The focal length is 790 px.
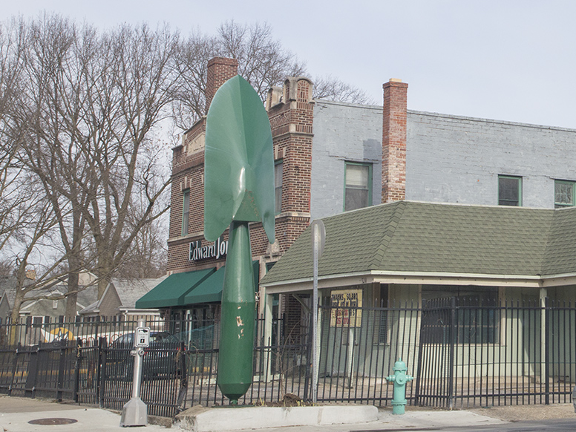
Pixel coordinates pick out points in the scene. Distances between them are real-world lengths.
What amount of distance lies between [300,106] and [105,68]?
60.7 feet

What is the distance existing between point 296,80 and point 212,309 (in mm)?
8031

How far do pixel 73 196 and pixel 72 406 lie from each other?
1776 cm

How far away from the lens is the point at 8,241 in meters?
31.8

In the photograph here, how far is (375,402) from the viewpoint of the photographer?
568 inches

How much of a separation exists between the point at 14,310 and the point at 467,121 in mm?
20017

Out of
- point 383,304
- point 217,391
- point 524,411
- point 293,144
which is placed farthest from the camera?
point 293,144

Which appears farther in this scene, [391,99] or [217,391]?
[391,99]

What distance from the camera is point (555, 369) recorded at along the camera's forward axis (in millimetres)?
19829

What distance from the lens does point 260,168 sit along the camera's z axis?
13.3 metres

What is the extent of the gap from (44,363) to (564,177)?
17.0 meters

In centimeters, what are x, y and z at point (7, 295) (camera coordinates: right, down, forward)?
(-2427, 689, 6851)

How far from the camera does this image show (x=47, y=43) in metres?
37.6

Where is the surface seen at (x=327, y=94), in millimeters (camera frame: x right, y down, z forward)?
(2444, -7468, 48736)

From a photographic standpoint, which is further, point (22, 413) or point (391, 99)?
point (391, 99)

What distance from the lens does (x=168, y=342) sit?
13.5 metres

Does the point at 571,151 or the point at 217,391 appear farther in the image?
the point at 571,151

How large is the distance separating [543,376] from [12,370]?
41.6 ft

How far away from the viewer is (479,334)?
20.1 meters

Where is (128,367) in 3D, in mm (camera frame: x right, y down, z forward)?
(-2846, 2687, 14104)

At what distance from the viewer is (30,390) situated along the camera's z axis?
17395 mm

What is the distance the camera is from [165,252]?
215 ft

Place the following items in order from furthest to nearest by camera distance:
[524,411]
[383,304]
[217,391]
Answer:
[383,304], [217,391], [524,411]
